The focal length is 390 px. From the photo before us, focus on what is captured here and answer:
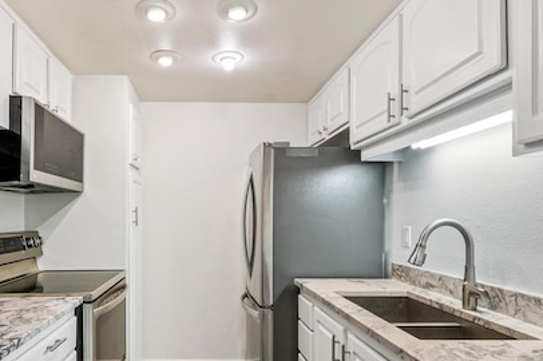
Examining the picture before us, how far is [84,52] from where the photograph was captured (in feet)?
7.45

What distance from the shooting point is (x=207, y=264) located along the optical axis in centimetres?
326

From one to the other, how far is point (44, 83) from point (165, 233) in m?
1.56

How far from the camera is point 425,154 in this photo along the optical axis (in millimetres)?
2260

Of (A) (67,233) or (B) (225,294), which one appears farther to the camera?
(B) (225,294)

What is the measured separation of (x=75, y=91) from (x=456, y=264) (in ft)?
8.21

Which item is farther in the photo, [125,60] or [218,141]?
[218,141]

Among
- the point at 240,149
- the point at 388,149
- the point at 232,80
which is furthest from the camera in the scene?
the point at 240,149

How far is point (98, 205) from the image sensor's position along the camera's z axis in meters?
2.52

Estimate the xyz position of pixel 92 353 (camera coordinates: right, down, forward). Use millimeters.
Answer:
(-844, 819, 1674)

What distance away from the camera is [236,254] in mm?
3306

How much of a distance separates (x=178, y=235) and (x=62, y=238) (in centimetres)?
101

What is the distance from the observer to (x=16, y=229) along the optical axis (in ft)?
7.61

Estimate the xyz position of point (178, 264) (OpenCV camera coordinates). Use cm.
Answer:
(-80, 72, 322)

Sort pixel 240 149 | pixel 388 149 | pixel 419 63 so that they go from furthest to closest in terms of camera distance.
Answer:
pixel 240 149 → pixel 388 149 → pixel 419 63

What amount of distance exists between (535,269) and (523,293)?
0.33ft

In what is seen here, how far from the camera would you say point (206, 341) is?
3.19m

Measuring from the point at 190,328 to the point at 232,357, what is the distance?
17.2 inches

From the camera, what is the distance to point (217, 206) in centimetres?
332

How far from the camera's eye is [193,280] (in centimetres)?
323

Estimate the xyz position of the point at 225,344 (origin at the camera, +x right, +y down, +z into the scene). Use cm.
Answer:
(-40, 141, 321)

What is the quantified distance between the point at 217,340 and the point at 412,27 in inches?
104

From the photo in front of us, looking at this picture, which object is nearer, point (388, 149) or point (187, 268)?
point (388, 149)
